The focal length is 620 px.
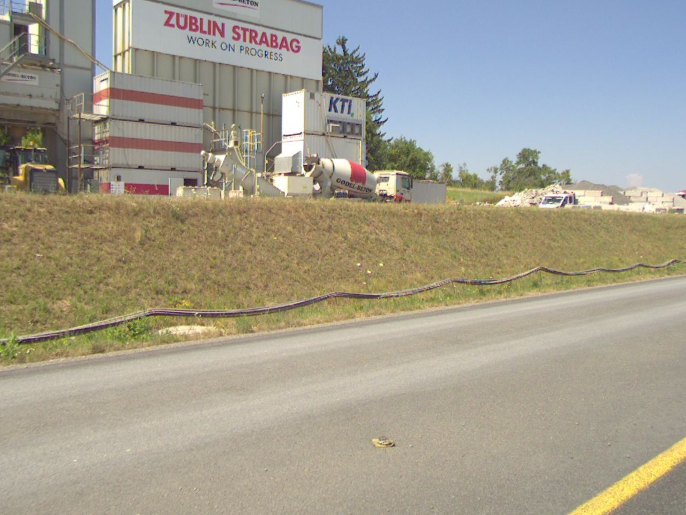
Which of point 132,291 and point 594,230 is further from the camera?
point 594,230

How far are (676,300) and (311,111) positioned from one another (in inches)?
1259

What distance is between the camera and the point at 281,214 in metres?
17.1

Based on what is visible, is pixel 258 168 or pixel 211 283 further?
pixel 258 168

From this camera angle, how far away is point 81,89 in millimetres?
35218

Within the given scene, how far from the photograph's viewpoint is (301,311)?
10822mm

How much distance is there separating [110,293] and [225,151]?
92.9 ft

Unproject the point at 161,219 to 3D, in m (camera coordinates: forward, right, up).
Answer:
(14.23, -4.30, 0.85)

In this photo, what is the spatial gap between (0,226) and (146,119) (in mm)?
24697

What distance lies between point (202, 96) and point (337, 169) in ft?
34.9

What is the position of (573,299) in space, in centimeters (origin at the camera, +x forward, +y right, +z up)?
(1355, 472, -81)

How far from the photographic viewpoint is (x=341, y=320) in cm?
1041

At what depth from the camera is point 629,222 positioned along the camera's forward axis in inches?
1332

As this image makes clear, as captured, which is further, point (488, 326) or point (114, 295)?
point (114, 295)

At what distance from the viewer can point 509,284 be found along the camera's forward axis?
55.2 ft

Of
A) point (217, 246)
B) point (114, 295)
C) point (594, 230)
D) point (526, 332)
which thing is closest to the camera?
point (526, 332)

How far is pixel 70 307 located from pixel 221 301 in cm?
297

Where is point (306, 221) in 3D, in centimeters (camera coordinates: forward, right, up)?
(1739, -105, 97)

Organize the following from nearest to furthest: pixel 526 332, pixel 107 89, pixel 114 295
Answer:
pixel 526 332
pixel 114 295
pixel 107 89

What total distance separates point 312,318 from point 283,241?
5.70 meters

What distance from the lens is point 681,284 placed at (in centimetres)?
1759

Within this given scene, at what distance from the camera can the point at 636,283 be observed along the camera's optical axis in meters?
17.6

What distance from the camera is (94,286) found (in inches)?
440
